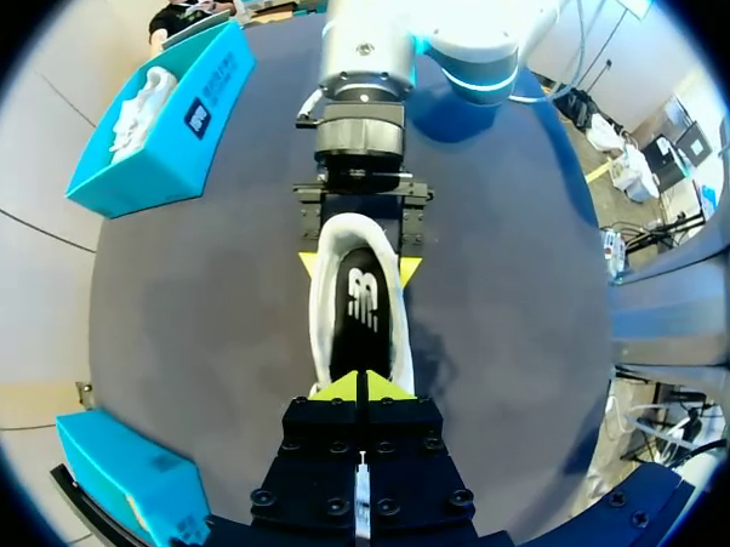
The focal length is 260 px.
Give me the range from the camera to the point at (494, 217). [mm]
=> approximately 297 mm
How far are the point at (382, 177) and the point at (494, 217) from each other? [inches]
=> approximately 6.8 in
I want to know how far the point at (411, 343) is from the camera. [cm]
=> approximately 27.2 cm
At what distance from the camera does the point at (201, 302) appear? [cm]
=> approximately 28.9 cm
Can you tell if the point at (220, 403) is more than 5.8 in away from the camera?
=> yes
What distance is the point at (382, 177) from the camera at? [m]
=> approximately 0.215 m
